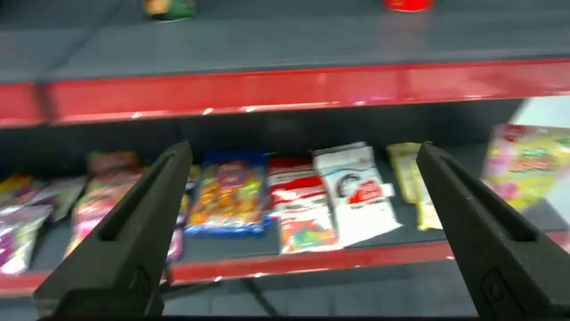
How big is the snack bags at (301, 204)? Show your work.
Real span ≈ 16.2 cm
Endpoints: (296, 179), (311, 251)
Span in pixels = √((311 - 296)² + (251 - 179)²) = 74 px
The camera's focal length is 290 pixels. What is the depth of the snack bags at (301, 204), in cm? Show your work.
Distance = focal length · real span / span in pixels = 290 · 16.2 / 74 = 63.5 cm
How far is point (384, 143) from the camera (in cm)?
79.3
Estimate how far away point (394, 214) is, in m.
0.660
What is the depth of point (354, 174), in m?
0.676
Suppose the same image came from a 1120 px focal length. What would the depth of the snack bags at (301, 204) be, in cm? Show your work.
Distance = focal length · real span / span in pixels = 1120 · 16.2 / 74 = 245.2 cm
